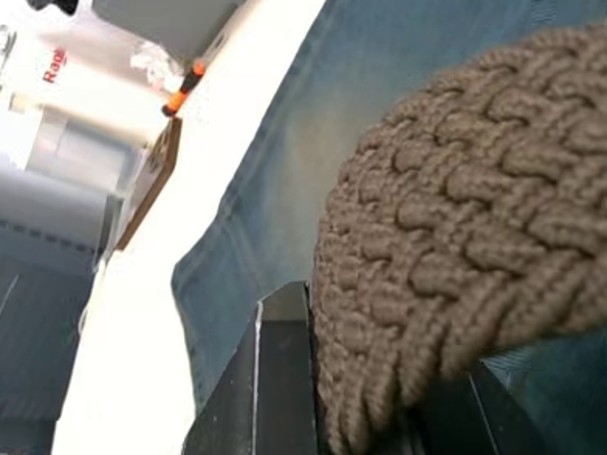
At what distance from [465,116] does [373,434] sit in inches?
1.35

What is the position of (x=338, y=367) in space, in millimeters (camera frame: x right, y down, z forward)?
(4, 15, 64)

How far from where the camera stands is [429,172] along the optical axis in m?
0.064

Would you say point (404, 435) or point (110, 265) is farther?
point (110, 265)

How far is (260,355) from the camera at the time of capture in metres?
0.068

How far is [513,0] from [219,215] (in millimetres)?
282

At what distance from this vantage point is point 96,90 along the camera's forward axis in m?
0.740

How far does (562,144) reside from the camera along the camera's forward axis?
0.058 metres

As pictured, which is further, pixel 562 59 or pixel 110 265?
pixel 110 265

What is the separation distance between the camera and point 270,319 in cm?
7.4

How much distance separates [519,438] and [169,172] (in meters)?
0.685

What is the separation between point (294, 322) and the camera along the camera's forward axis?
0.074 m

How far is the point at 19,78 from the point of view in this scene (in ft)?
2.381

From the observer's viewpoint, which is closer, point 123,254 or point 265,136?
point 265,136

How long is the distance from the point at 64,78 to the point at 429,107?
0.741 m

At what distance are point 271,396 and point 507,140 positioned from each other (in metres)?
0.036

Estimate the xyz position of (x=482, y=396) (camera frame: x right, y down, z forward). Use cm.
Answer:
(2.0, 1.9, 6.7)

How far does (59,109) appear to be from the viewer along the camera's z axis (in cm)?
75.1

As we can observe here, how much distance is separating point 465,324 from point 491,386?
17 mm

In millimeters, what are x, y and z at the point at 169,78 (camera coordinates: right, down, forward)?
(-165, -184, 751)

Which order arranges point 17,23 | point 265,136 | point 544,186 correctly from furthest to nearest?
point 17,23
point 265,136
point 544,186

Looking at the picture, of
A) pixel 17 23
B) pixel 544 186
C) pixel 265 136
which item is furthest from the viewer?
pixel 17 23

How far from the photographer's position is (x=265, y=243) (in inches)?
13.62
